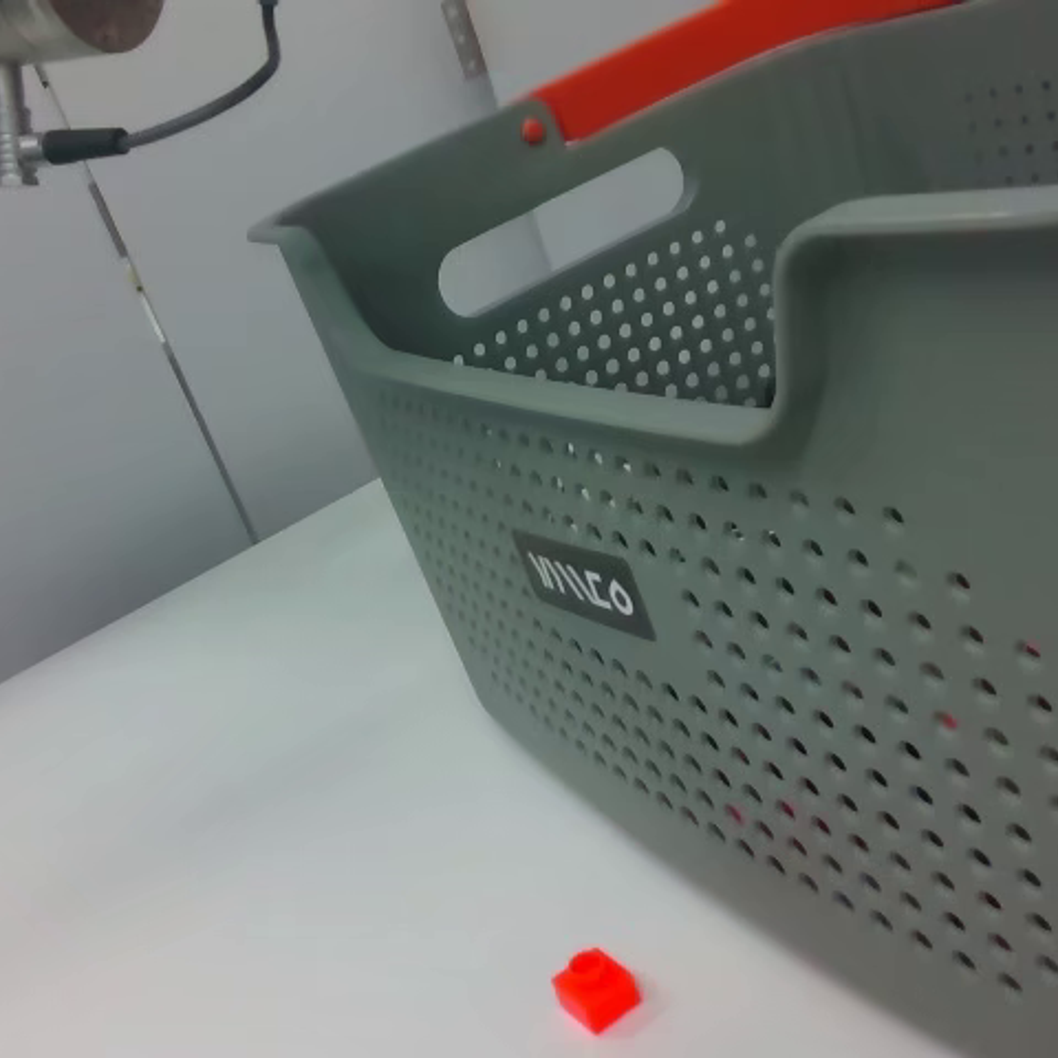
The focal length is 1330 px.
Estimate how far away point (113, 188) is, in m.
0.75
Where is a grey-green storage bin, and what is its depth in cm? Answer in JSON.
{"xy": [776, 607], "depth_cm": 25.6}
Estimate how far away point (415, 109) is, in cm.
78.2
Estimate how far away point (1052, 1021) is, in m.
0.26
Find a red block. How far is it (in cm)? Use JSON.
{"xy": [596, 990], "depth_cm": 34.3}
